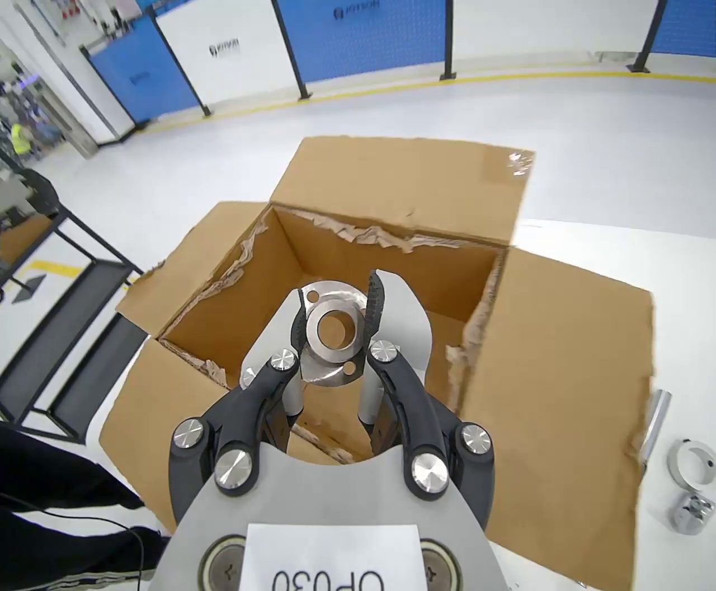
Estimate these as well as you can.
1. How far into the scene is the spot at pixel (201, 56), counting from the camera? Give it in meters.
2.79
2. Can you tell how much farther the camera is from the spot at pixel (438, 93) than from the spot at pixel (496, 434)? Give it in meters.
2.01
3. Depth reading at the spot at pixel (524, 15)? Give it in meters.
1.80
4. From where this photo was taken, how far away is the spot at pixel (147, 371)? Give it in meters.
0.27
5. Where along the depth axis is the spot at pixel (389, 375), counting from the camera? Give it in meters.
0.08
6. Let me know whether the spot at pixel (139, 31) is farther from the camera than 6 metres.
No.
